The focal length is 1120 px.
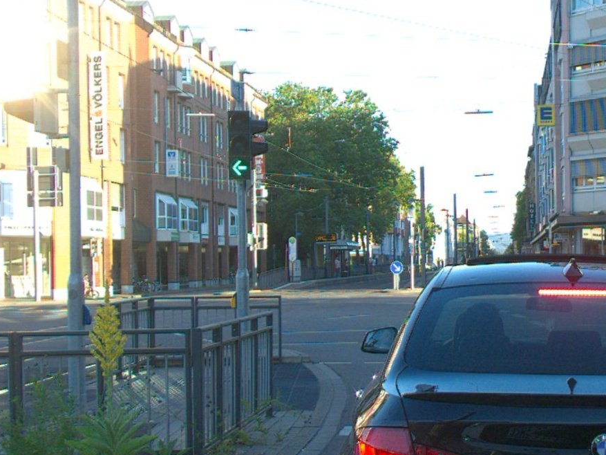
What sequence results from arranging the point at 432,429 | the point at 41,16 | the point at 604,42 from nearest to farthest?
the point at 432,429
the point at 604,42
the point at 41,16

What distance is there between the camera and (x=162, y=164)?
79.3 meters

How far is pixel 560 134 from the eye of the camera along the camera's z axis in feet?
230

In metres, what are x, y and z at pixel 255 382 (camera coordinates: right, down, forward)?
(-0.41, 1.27, 9.72)

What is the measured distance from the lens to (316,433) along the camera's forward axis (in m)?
9.34

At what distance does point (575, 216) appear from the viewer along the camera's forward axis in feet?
193

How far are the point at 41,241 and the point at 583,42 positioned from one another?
33.4 metres

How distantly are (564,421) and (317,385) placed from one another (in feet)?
32.4

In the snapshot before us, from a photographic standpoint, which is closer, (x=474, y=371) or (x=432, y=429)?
(x=432, y=429)

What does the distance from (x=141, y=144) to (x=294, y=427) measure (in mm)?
68916

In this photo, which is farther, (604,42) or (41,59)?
(41,59)

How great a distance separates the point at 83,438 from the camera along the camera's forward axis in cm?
707

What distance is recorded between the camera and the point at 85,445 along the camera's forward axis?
6671 mm

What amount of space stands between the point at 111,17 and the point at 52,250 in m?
13.9

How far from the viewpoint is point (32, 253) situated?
68.8m

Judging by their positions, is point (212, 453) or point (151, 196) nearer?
point (212, 453)

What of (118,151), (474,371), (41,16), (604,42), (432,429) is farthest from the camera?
(118,151)

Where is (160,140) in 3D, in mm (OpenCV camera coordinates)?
(-9659, -5658, 79094)

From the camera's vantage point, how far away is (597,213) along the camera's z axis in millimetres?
57832

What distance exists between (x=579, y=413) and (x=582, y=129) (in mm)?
58023

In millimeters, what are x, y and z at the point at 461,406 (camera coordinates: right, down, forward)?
(490, 534, 3438)

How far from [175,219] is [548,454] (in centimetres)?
7746

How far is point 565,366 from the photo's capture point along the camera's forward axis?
12.2ft
